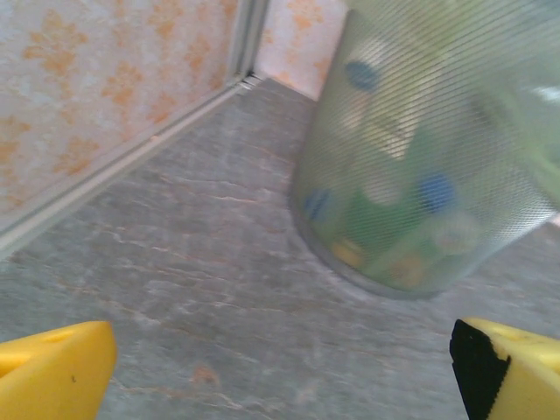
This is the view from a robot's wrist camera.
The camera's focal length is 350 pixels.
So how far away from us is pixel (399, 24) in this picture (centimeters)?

approximately 19 centimeters

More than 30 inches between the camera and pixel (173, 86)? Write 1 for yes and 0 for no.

0

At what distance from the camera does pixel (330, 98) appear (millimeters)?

approximately 267 millimeters

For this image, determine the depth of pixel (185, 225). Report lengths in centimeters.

approximately 32 centimeters

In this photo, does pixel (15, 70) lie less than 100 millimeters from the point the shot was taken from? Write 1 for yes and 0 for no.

0

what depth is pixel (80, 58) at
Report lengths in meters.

approximately 0.32 meters

